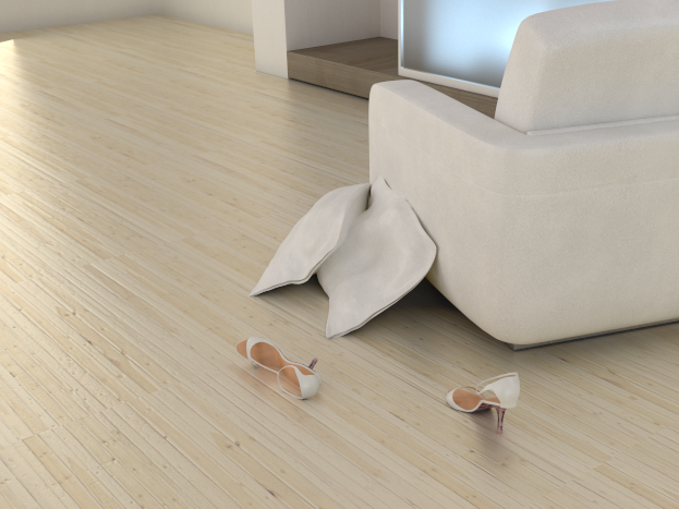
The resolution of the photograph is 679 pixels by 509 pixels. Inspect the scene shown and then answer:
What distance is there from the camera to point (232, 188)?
3.88 metres

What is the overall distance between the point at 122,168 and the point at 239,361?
1.90 metres

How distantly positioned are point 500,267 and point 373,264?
57cm

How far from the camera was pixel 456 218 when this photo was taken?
2.46 m

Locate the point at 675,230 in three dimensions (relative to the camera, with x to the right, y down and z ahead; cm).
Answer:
(83, -6, 239)

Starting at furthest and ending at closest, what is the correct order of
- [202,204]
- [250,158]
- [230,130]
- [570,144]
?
1. [230,130]
2. [250,158]
3. [202,204]
4. [570,144]

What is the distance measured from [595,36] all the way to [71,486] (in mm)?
1526

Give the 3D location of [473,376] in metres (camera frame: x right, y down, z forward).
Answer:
(0.34, 0.31, 2.40)

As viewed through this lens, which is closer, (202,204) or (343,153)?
(202,204)

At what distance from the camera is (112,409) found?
7.57ft

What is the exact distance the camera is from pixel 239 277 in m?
3.03

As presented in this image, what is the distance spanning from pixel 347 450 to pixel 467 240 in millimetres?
637

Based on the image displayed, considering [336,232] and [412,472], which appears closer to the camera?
[412,472]

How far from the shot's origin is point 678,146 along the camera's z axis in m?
2.31

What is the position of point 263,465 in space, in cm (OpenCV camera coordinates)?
(-16, 46, 206)

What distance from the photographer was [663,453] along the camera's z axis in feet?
6.75

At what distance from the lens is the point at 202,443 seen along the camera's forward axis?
2156 millimetres

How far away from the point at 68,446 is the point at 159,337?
55 cm

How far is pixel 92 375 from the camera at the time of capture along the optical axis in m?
2.47

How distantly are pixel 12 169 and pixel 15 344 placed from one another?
1755 mm

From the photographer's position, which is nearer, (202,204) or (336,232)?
(336,232)

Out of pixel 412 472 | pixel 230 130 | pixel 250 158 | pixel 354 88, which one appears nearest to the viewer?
pixel 412 472

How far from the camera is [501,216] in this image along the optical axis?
7.47ft
